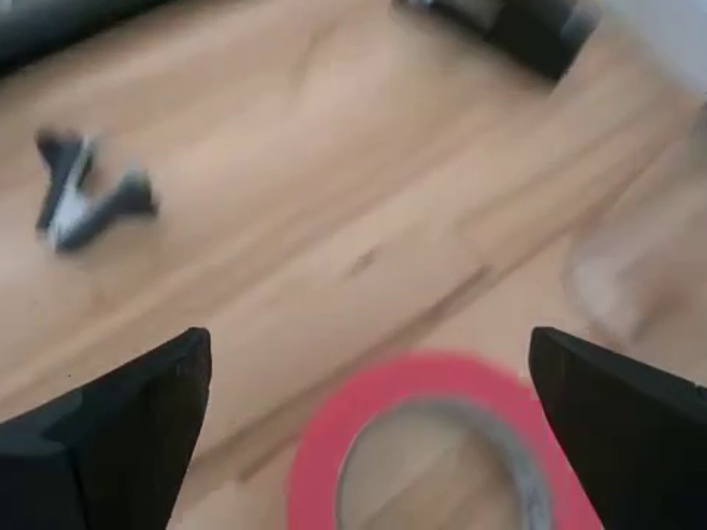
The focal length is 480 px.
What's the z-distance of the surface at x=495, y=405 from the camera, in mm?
Approx. 209 mm
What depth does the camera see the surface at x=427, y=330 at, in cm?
Approx. 23 cm
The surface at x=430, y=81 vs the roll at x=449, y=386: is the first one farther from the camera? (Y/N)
Y
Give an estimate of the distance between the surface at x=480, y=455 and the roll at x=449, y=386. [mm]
Approx. 33 mm
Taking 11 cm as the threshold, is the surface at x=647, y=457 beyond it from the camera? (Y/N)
N
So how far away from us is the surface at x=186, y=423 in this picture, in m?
Approx. 0.09 m
